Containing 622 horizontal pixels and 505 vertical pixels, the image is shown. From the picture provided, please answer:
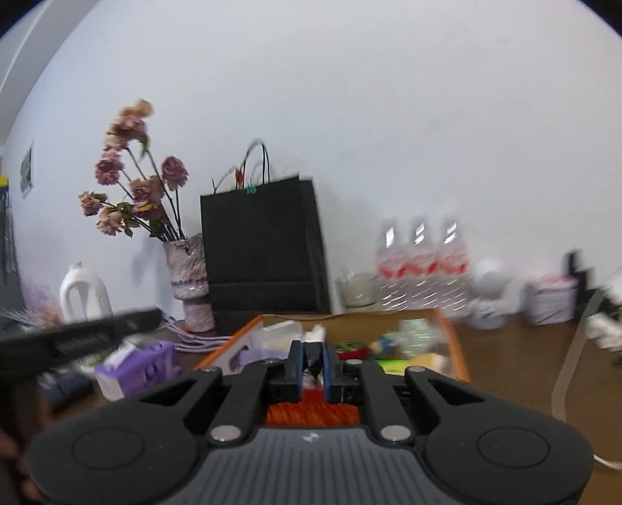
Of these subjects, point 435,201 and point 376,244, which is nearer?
point 435,201

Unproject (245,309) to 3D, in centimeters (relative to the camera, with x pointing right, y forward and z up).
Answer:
(-14.2, 60.4, -6.3)

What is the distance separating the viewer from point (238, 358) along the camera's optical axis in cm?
44.1

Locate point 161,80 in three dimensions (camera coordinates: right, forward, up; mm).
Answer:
(-476, 656, 628)

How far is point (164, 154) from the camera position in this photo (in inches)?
28.10

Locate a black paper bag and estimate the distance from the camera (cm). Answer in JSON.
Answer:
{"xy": [264, 253], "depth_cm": 56.6}

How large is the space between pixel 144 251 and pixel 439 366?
908 mm

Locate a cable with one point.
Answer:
(567, 368)

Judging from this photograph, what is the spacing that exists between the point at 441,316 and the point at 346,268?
26.7 centimetres

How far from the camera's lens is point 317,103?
0.556m

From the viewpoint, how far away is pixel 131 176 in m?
0.764

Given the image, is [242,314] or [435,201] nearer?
[435,201]

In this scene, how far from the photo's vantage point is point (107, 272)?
3.117ft

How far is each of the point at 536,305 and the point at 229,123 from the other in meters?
0.814

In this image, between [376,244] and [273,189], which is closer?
[273,189]

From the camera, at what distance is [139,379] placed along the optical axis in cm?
37.9

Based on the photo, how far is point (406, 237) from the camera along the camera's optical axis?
21.87 inches

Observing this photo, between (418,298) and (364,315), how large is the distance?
0.464ft

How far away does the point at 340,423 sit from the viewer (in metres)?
0.291
